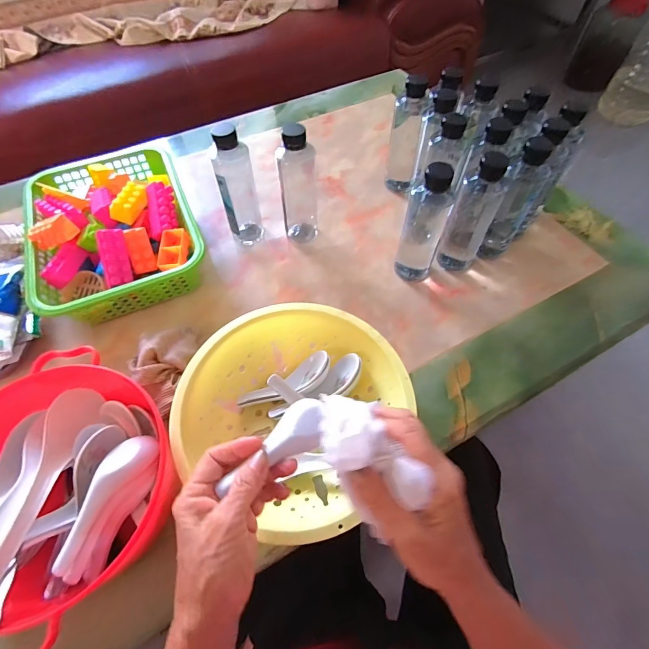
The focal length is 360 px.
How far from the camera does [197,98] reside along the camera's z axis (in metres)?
1.05

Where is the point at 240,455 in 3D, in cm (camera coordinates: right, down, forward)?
(-7.0, 10.9, 30.2)

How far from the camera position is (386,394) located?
1.382 feet

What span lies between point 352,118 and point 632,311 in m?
0.62

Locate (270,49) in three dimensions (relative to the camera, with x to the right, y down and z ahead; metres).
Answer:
(-0.167, -0.847, 1.114)

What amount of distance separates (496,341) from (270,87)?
1014 millimetres

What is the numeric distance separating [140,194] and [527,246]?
60.2cm

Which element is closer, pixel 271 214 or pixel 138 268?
pixel 138 268

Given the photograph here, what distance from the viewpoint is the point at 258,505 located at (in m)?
0.31

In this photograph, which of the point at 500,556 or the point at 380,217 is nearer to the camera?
the point at 500,556

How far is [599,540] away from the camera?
142.4 cm

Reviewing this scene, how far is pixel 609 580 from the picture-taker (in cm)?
134.1

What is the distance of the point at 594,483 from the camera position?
1.52 metres

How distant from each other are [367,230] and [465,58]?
1306 mm

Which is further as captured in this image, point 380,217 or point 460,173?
point 380,217

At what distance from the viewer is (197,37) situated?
3.593 ft

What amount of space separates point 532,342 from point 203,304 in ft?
1.51

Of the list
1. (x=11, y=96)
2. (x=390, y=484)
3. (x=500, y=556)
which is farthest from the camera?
(x=11, y=96)

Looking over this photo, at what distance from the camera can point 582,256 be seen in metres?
0.55

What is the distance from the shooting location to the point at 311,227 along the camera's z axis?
0.60 m

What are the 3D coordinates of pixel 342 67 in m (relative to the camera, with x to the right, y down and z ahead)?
(0.055, -0.787, 1.106)

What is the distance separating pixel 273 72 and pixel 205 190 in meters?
0.72

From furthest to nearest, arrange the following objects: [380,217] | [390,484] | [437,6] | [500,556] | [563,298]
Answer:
1. [437,6]
2. [380,217]
3. [563,298]
4. [500,556]
5. [390,484]
